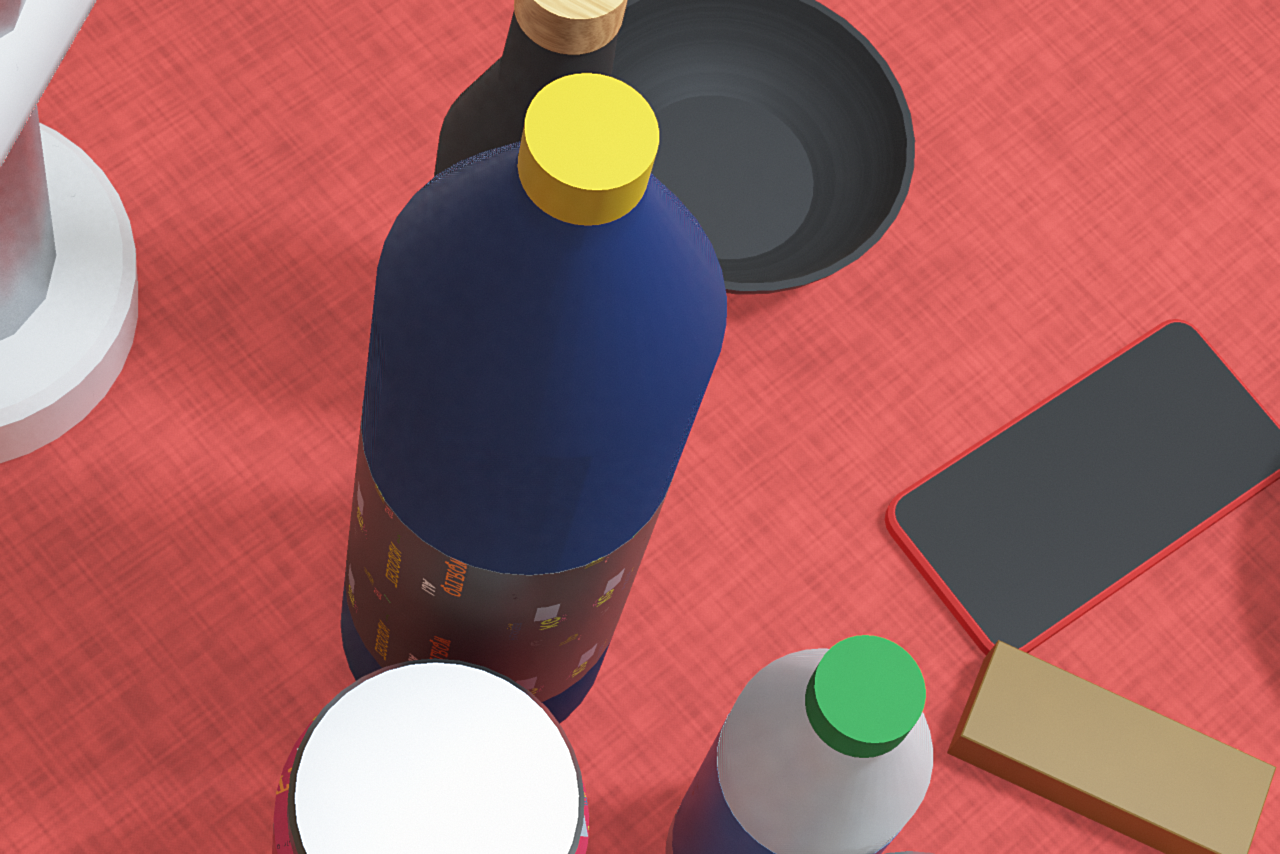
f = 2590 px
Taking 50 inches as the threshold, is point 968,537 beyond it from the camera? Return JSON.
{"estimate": false}
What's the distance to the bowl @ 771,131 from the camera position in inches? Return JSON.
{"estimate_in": 37.1}
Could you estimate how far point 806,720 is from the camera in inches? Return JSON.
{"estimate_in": 27.4}
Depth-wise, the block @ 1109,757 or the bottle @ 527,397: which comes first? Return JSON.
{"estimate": "bottle"}
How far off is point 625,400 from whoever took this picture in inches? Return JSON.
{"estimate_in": 24.4}
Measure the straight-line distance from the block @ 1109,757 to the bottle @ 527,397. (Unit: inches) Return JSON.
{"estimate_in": 12.3}
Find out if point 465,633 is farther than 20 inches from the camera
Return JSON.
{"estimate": true}
